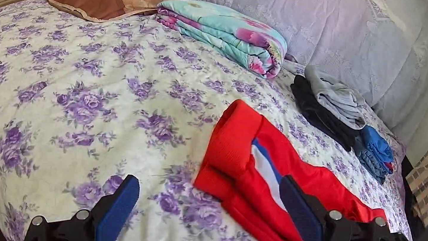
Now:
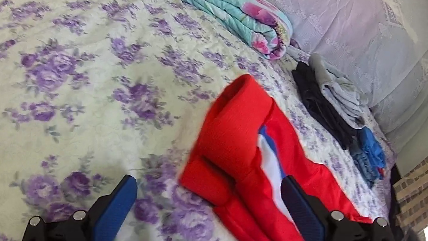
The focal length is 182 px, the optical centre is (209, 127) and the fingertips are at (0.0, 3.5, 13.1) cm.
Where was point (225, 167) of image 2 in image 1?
[225, 171]
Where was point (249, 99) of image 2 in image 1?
[241, 119]
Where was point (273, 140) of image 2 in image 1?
[265, 148]
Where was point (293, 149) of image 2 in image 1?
[288, 155]
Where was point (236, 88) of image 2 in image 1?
[231, 111]
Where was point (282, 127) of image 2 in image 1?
[273, 137]
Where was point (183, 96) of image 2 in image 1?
[191, 121]
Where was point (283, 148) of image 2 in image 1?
[276, 154]
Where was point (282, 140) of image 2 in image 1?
[274, 148]
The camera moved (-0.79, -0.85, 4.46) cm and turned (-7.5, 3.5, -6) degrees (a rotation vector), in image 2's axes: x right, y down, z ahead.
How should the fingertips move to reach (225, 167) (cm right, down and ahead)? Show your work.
In image 1: (225, 171)
Lens distortion: small
Corrected for the turn = (225, 171) rotated by (7.5, -3.5, 6) degrees = (210, 147)
Disparity in y = 147 - 167 = -20 px
Pixels from centre = 147 - 127 = 20 px
Depth = (focal length * move down - pixels from centre * move ahead) / disparity = (182 * (-0.85) - 20 * 4.46) / (-20) = (-154.7 - 89.2) / (-20) = -243.9 / (-20) = 12.2 cm
Right of the camera = (x - centre x) * depth / focal length = (225 - 209) * 12.2 / 182 = 1.1 cm
Down from the camera = (y - centre y) * depth / focal length = (167 - 127) * 12.2 / 182 = 2.7 cm
From the fingertips = (right, down, depth) - fingertips = (1.1, 2.7, 12.2) - (0.0, 3.5, 13.1) = (1.1, -0.8, -0.9) cm
Between the fingers? yes
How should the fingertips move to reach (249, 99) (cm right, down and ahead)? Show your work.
In image 1: (241, 119)
Lens distortion: small
Corrected for the turn = (241, 119) rotated by (7.5, -3.5, 6) degrees = (232, 98)
Disparity in x = 232 - 249 = -17 px
Pixels from centre = 232 - 209 = 23 px
Depth = (focal length * move right - pixels from centre * move ahead) / disparity = (182 * (-0.79) - 23 * 4.46) / (-17) = (-143.78 - 102.58) / (-17) = -246.36 / (-17) = 14.5 cm
Right of the camera = (x - centre x) * depth / focal length = (249 - 209) * 14.5 / 182 = 3.2 cm
Down from the camera = (y - centre y) * depth / focal length = (99 - 127) * 14.5 / 182 = -2.2 cm
From the fingertips = (right, down, depth) - fingertips = (3.2, -2.2, 14.5) - (0.0, 3.5, 13.1) = (3.2, -5.7, 1.4) cm
Between the fingers? no
